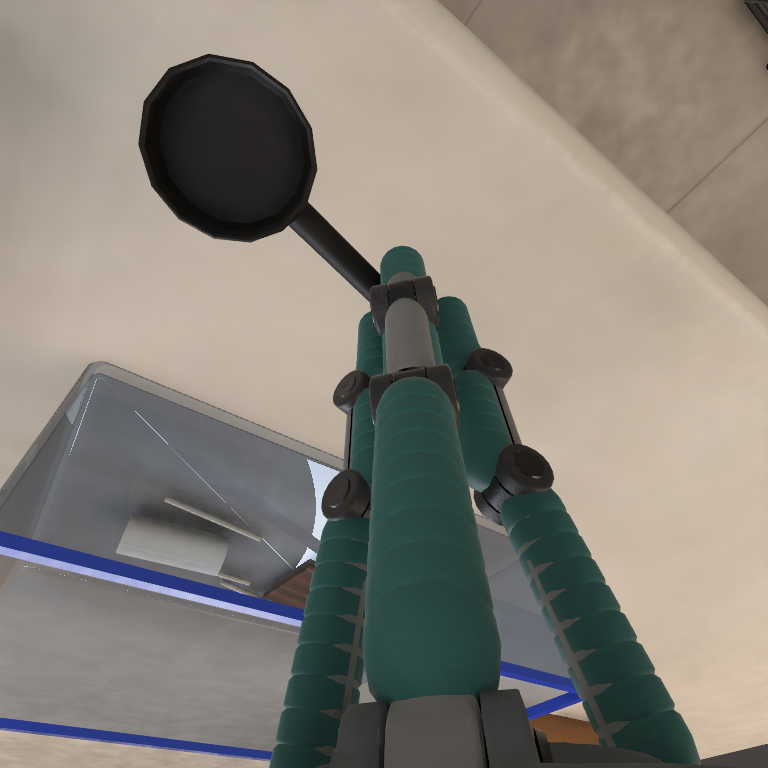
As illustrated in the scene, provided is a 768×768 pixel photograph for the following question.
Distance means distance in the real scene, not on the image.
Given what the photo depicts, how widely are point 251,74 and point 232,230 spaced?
43mm

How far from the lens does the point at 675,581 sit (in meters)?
0.57

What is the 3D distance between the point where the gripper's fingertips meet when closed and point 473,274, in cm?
14.1

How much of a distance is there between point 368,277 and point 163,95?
0.255 ft

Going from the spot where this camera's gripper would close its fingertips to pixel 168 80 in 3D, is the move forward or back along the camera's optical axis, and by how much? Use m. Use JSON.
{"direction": "back", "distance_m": 0.052}

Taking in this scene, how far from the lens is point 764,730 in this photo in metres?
1.04

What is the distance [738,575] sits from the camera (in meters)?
0.57

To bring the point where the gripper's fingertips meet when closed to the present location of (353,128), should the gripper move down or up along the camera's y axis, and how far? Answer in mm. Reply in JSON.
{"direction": "up", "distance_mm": 107}

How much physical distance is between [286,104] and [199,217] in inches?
1.66

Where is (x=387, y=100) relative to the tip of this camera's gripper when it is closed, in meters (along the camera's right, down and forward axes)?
(-0.008, -0.116, 0.061)

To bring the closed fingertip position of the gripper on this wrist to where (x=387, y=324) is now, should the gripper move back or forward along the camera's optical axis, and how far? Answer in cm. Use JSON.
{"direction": "back", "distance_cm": 4.8}

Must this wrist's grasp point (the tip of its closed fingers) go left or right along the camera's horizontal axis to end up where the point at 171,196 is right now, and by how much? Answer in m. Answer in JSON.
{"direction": "left", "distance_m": 0.072}

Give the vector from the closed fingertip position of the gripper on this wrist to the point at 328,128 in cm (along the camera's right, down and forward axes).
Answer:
(-3.8, -10.6, 6.9)

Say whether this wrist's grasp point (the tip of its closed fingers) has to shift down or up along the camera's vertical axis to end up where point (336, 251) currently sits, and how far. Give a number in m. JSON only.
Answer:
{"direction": "up", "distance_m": 0.021}

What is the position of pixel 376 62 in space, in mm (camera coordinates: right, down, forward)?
(-4, -152, 225)

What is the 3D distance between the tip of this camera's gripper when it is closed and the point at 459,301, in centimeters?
2.1

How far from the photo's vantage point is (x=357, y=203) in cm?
26.8

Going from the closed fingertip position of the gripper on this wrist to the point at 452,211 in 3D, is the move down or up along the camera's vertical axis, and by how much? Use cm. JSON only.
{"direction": "up", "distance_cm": 7.5}

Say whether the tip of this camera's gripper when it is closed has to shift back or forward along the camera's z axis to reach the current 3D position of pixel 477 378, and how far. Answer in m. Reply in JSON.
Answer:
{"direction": "back", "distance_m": 0.029}

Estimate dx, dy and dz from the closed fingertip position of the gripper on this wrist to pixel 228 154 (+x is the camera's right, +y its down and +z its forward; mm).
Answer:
(-56, -44, -33)
